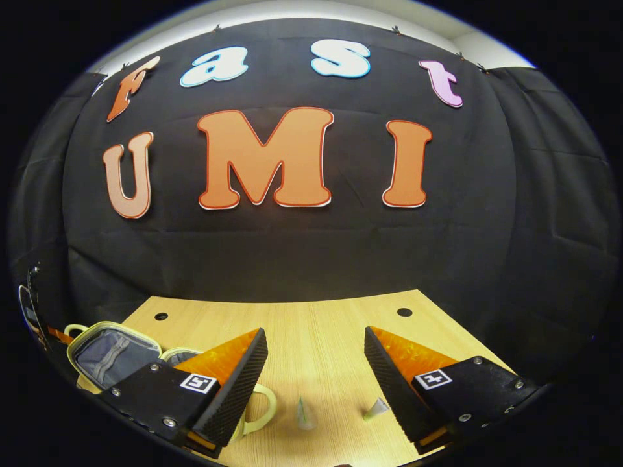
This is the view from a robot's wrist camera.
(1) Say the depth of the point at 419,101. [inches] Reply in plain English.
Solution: The distance between the lens and the point at 419,101 is 19.2 inches.
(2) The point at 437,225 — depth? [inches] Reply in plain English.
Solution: The point at 437,225 sits 25.4 inches from the camera.
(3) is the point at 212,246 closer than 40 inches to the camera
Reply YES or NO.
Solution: YES
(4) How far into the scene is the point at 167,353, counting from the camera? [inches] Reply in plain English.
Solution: The camera is separated from the point at 167,353 by 12.7 inches.
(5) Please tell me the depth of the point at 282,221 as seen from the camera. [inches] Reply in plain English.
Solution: From where the picture was taken, the point at 282,221 is about 23.2 inches away.
